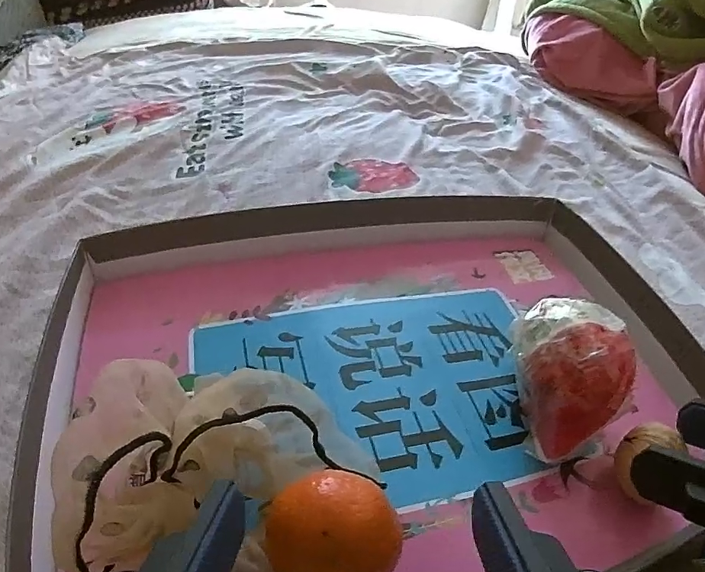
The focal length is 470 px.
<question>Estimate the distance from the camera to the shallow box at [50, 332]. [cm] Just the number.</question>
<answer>18</answer>
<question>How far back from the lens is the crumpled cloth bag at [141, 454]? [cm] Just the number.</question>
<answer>11</answer>
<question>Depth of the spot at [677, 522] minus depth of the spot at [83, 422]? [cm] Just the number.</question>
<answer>4</answer>
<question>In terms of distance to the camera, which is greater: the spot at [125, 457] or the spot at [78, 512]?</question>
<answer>spot at [125, 457]</answer>
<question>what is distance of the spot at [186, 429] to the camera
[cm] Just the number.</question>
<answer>12</answer>
